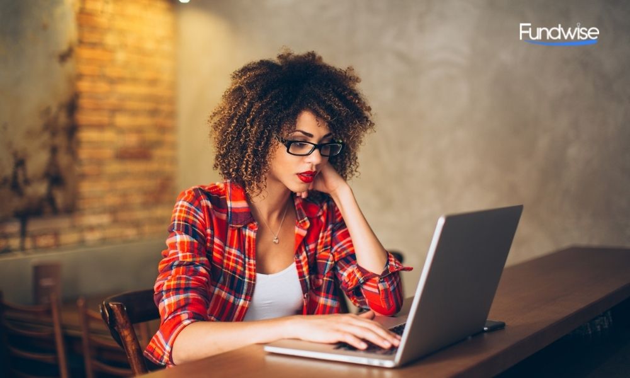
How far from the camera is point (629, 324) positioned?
209 cm

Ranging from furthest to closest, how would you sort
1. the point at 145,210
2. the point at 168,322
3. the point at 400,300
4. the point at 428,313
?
the point at 145,210 → the point at 400,300 → the point at 168,322 → the point at 428,313

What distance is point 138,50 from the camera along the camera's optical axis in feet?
15.8

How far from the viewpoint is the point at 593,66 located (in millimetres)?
3809

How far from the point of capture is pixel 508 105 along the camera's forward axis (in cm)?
407

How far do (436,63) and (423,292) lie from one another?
3452mm

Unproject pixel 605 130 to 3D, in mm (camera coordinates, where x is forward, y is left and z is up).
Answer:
(3799, -1683, 338)

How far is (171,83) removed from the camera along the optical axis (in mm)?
5207

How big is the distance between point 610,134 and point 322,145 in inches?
102

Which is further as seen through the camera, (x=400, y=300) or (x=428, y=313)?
(x=400, y=300)

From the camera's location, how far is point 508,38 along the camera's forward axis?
4.05 m

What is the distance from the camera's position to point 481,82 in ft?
13.6

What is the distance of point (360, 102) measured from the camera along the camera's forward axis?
2.02m

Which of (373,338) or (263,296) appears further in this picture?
(263,296)

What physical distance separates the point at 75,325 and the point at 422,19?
9.28 feet

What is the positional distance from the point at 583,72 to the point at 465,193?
40.0 inches

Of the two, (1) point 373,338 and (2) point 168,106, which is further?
(2) point 168,106

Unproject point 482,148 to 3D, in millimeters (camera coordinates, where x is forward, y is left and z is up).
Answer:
(4176, -1071, 255)

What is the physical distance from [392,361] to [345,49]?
375 cm

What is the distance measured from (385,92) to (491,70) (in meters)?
0.73

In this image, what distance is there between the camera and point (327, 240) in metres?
1.99

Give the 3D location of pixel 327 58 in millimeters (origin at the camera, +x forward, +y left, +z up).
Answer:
(4676, -88, 933)

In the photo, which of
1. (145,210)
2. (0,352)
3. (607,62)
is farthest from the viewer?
(145,210)
